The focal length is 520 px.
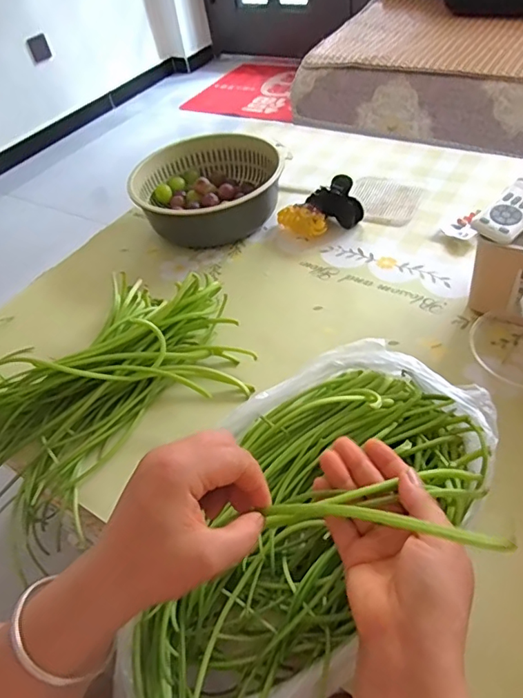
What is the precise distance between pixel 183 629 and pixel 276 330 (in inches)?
13.31

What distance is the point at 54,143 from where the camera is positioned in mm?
2348

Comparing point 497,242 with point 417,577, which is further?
point 497,242

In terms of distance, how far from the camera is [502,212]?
52.8 cm

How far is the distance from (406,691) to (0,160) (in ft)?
7.934

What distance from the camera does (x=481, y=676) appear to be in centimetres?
39.8

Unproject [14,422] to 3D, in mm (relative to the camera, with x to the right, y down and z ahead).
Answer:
(-255, 75, 538)

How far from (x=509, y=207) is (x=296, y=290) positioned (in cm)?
25.9

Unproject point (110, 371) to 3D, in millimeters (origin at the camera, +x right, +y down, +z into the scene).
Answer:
(-157, 23, 538)

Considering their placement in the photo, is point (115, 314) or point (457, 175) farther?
point (457, 175)

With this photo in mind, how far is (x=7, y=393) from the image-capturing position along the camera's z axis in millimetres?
520

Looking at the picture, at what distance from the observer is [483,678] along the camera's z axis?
39.7 centimetres

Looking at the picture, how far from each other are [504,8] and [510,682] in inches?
67.34

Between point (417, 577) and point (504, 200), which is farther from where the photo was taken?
point (504, 200)

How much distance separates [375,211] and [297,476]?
469mm

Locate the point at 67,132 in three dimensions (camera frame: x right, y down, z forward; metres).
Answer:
(-0.896, -0.999, 2.403)

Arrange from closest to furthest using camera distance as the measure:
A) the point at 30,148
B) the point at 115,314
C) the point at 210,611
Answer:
the point at 210,611
the point at 115,314
the point at 30,148

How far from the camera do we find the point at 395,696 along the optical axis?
10.68 inches

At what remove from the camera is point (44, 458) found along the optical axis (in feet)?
1.696

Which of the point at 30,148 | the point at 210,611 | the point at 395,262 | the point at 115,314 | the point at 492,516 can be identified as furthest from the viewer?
the point at 30,148

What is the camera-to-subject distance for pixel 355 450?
37.7 centimetres

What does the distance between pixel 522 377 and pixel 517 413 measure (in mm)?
48

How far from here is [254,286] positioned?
2.223ft
